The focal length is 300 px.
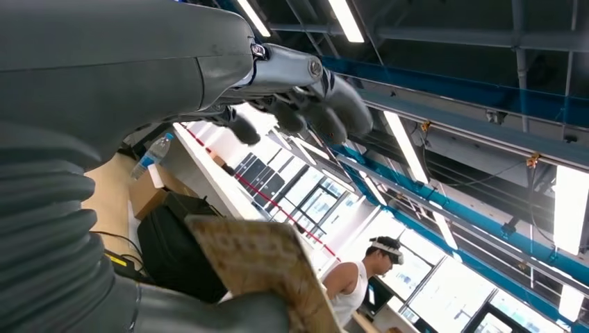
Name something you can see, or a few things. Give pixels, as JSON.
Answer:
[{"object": "tan card", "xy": [267, 268]}]

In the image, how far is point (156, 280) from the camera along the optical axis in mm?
646
